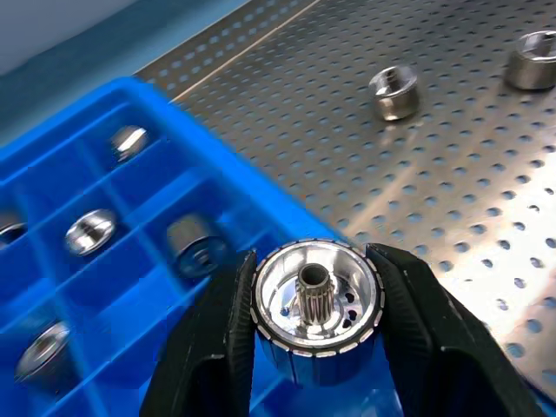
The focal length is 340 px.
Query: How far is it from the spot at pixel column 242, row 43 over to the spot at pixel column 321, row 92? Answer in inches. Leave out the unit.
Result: 5.3
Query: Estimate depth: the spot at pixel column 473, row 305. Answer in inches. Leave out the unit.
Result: 6.8
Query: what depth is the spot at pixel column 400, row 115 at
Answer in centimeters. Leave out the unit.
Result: 25.2
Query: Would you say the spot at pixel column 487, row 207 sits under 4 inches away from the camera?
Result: No.
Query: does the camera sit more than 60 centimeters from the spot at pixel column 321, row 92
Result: No.
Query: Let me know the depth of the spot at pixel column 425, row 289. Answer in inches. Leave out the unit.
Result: 2.9
